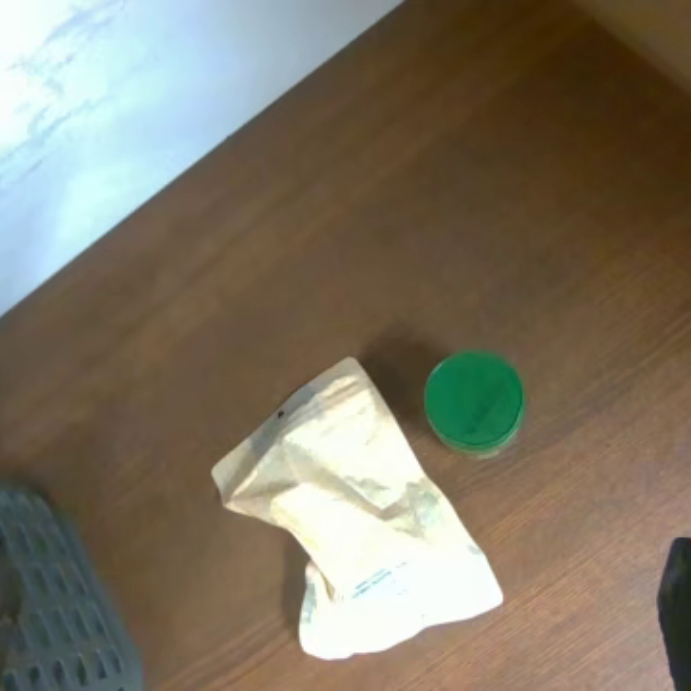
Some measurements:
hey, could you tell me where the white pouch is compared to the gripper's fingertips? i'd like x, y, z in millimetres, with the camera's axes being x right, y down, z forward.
-17, 63, 376
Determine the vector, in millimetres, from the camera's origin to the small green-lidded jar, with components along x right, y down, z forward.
87, 33, 416
